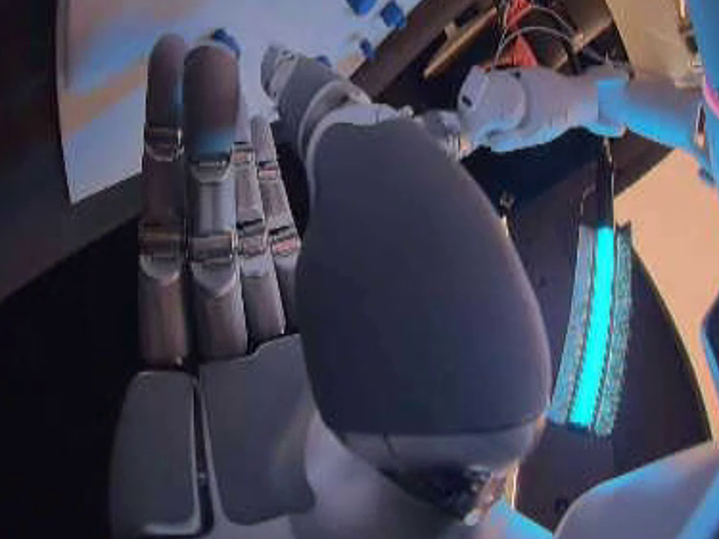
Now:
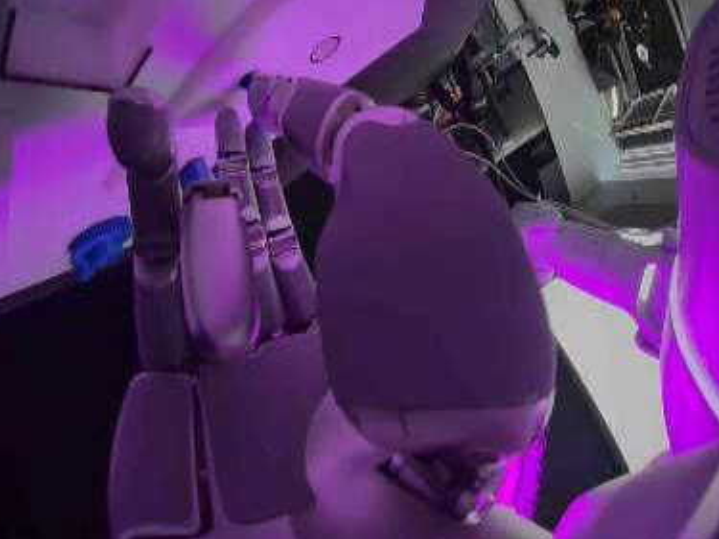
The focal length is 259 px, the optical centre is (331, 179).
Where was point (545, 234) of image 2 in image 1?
[615, 92]
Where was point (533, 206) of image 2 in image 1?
[605, 65]
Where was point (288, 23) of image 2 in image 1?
out of view
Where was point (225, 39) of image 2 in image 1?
out of view
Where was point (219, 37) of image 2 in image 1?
out of view
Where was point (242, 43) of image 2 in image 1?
out of view
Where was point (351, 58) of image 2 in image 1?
out of view
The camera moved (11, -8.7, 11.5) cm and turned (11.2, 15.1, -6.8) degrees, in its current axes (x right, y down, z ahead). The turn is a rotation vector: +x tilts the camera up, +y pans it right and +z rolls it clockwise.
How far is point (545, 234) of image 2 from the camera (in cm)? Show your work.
Same point in image 1: (615, 92)
Lens distortion: too large to triangulate
Depth by eye ≈ 35.8 cm
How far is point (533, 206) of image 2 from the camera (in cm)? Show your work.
Same point in image 1: (605, 65)
Lens distortion: too large to triangulate
Depth by eye ≈ 39.3 cm
